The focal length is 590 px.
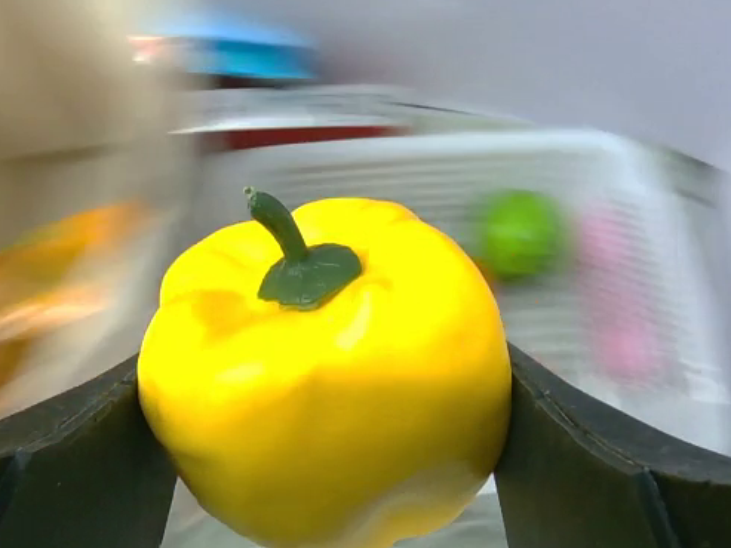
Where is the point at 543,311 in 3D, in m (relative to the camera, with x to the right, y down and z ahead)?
(0.155, 0.033, 0.510)

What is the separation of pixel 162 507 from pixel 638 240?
16.17 inches

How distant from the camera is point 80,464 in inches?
3.43

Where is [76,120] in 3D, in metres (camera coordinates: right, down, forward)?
(-0.225, -0.119, 0.447)

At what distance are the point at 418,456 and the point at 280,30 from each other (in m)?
0.46

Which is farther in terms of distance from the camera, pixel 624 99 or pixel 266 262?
pixel 624 99

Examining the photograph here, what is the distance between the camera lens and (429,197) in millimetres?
498

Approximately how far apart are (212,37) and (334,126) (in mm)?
131

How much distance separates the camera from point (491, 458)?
0.12m

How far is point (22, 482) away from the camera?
0.237ft

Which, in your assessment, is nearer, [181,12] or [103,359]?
[103,359]

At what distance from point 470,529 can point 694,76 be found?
41.3cm

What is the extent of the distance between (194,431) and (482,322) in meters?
0.06

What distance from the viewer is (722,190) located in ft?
1.86

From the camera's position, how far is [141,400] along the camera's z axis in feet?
0.36

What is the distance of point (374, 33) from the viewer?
1.575 feet

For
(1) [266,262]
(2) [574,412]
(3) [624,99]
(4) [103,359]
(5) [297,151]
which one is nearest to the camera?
(2) [574,412]

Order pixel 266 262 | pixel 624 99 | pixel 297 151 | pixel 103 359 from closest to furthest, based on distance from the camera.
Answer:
pixel 266 262, pixel 103 359, pixel 297 151, pixel 624 99

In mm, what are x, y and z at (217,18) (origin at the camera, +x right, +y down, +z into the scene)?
(-123, -213, 482)

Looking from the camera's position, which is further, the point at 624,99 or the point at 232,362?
the point at 624,99

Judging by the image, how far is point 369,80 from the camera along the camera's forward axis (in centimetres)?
53.7

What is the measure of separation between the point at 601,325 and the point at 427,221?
0.562ft

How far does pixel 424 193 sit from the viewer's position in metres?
0.49
